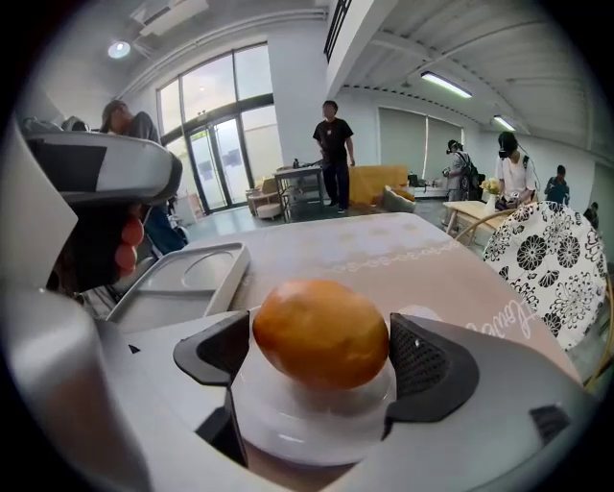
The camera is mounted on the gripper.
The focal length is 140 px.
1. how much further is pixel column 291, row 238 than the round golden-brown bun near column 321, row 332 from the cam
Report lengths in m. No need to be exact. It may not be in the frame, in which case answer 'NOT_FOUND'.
Roughly 0.2 meters.
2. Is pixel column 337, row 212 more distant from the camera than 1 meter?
Yes
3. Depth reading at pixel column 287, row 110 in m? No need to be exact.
2.5 meters or so.
